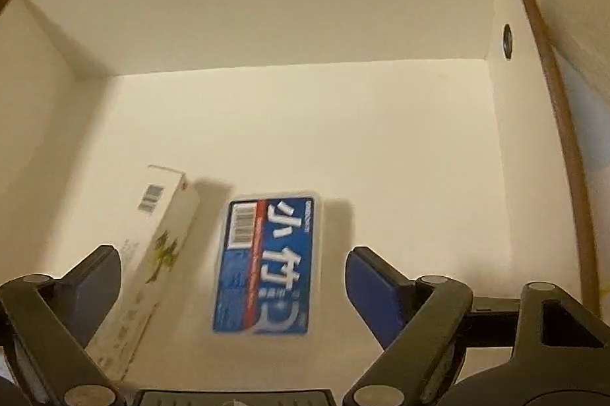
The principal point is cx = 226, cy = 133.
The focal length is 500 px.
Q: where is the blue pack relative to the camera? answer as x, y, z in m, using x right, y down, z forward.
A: (0.019, 0.050, 0.251)
